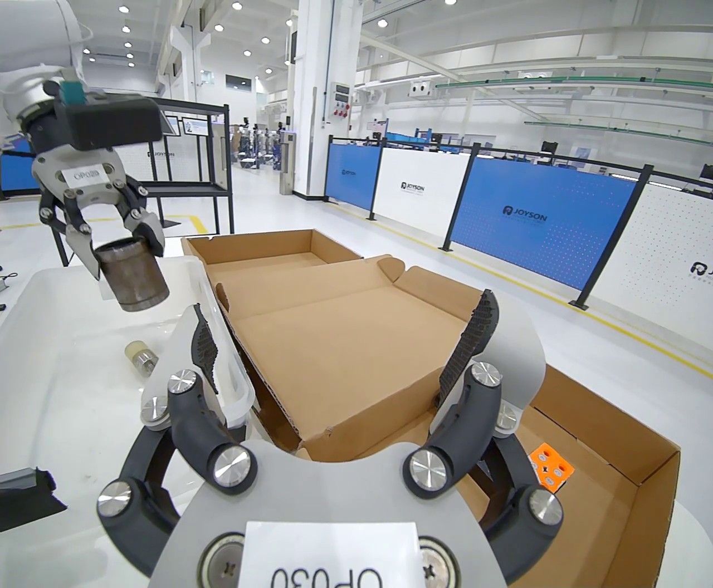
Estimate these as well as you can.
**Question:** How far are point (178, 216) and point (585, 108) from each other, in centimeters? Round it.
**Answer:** About 542 cm apart.

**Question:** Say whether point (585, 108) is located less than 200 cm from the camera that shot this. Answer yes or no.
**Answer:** no

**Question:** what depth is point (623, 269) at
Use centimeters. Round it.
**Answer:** 204 cm.

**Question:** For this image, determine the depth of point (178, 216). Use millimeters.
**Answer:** Around 2896 mm.

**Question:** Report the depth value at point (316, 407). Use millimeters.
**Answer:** 241 mm or so.

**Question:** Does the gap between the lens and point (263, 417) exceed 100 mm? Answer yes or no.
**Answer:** yes

